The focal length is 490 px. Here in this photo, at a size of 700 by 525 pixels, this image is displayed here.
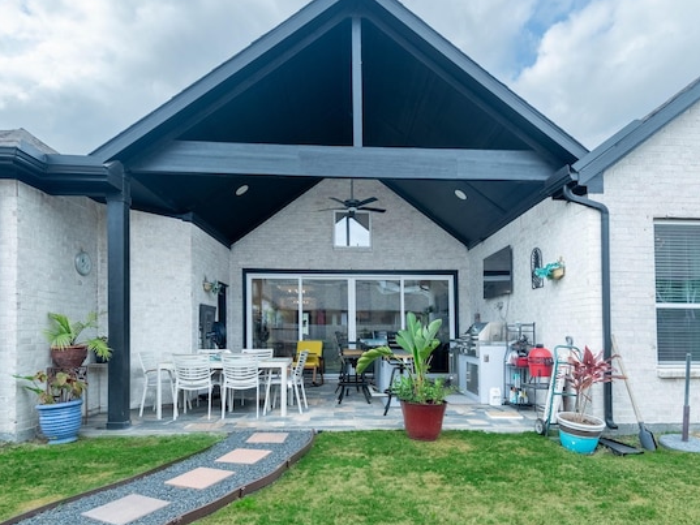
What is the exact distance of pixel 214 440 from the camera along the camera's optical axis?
521cm

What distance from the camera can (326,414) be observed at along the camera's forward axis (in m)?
6.54

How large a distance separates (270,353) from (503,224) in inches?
177

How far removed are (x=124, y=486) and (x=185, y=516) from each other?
3.18 ft

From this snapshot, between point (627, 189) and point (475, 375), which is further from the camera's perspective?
point (475, 375)

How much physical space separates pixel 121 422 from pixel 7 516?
2.44 m

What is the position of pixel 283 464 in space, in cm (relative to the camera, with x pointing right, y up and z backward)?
(-57, -176, -432)

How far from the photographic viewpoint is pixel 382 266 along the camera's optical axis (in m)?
10.8

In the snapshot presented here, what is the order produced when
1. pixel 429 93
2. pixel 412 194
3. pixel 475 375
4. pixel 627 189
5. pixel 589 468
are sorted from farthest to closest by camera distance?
pixel 412 194 → pixel 475 375 → pixel 429 93 → pixel 627 189 → pixel 589 468

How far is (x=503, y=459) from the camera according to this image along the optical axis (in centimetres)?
461

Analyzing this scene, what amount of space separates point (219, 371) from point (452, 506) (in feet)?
15.6

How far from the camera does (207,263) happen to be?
8694 millimetres

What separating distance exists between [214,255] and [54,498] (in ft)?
19.0

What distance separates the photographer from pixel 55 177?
18.1 feet

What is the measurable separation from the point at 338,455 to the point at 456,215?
6.12 m

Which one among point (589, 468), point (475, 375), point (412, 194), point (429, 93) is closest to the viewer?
point (589, 468)

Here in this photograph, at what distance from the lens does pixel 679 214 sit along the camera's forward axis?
18.4 feet

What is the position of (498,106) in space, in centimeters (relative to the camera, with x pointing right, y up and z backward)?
(186, 195, -595)

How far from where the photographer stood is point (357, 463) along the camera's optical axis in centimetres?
452

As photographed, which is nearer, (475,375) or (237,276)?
(475,375)

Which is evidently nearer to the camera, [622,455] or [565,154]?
[622,455]

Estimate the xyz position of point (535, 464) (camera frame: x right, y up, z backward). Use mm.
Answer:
(1715, -1867, -4472)

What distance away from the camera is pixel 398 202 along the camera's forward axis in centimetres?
1088
